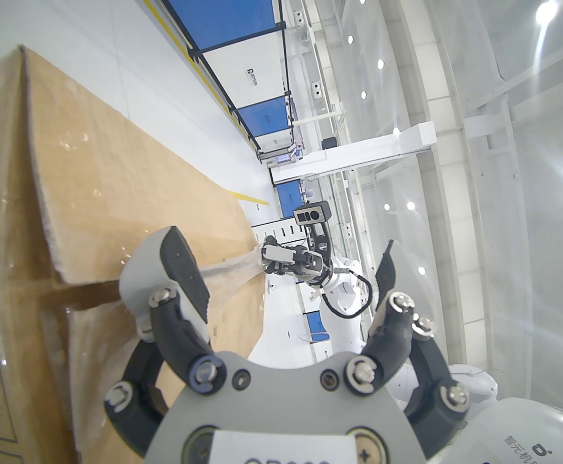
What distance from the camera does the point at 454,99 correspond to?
450.6 centimetres

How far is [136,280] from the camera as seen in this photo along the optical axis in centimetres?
7.9

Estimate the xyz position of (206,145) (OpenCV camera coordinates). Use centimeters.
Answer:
(-88.3, -97.4, 230.6)

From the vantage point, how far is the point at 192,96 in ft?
7.00

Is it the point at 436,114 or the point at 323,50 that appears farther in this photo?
the point at 323,50

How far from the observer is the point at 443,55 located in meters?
4.36

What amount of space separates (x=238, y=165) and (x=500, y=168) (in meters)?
5.09

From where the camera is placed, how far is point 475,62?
381.2 centimetres

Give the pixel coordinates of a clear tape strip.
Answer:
[233,269]

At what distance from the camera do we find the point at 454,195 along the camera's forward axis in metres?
4.79

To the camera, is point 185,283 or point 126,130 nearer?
point 185,283

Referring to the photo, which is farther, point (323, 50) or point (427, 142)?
point (323, 50)

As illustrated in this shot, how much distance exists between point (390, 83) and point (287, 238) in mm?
5228

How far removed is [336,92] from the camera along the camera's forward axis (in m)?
6.27

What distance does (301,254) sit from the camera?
13.53 inches

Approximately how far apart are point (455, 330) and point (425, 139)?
489.9cm

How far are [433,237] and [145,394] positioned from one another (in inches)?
267.96

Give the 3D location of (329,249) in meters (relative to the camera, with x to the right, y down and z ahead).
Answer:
(0.089, 0.035, 0.420)
